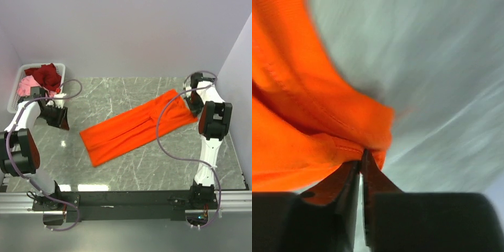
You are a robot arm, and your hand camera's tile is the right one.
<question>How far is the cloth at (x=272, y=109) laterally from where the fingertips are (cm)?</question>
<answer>4.8 centimeters to the left, roughly.</answer>
